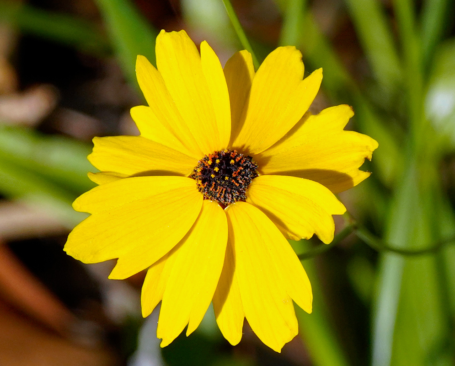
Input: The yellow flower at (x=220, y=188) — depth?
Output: The depth is 9.4 cm.
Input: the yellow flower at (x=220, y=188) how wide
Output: Approximately 4.4 cm.
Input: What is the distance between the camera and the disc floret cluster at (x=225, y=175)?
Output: Around 9.2 cm.
